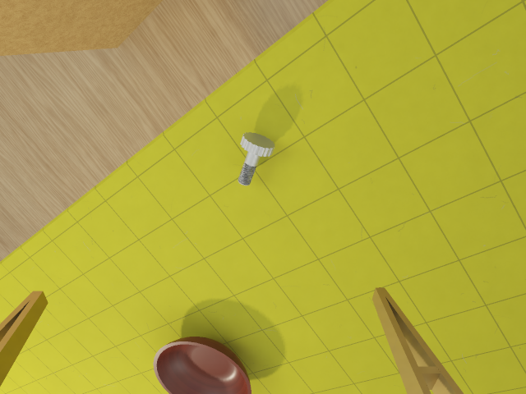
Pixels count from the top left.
fingertips → the bolt (centimeters)	9.4
finger-to-bowl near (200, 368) gap (centimeters)	22.7
point (513, 250) lateral side relative to the gripper	right
point (441, 325) left or right of hand	right
estimated depth of point (6, 270) (centimeters)	31.7
point (6, 270) L/R of the gripper	left
